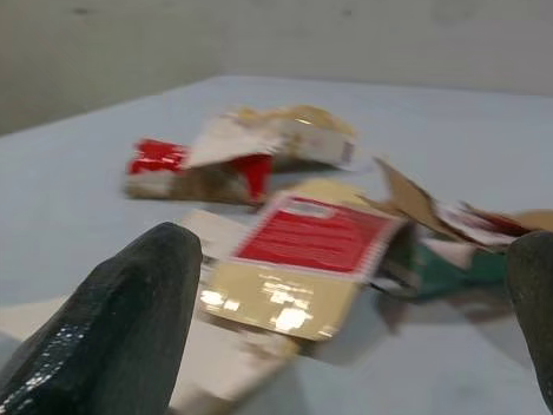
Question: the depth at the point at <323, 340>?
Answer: around 0.212 m

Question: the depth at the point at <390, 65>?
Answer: around 0.869 m

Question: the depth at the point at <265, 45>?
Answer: around 0.918 m

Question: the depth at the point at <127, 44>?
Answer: around 1.019 m

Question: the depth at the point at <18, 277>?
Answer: around 0.288 m

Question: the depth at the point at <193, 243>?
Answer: around 0.101 m

